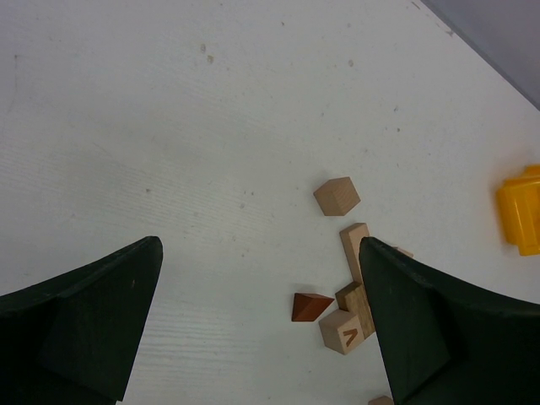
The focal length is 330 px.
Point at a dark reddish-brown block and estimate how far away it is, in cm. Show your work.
Position in the image: (308, 307)
Opposite edges: (293, 306), (325, 308)
Size in pixels = √((325 − 293)² + (308 − 306)²) = 32 px
Actual size ≈ 3.3 cm
Depth = focal length × actual size ÷ size in pixels = 330 × 3.3 ÷ 32 = 34.0 cm
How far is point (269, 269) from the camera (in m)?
0.317
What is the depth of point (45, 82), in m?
0.230
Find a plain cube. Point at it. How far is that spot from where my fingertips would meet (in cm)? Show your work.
Where the fingertips would meet: at (257, 259), depth ≈ 14.8 cm
Plain cube: at (336, 197), depth ≈ 33.1 cm
Forward = object depth − fingertip depth = 33.1 − 14.8 = 18.3 cm
Right of the fingertips ≈ 6.9 cm
Down from the fingertips ≈ -3.2 cm
Straight-line distance = √(forward² + right² + down²) = √(18.3² + 6.9² + (-3.2)²) = 19.8 cm
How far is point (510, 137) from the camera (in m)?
0.594
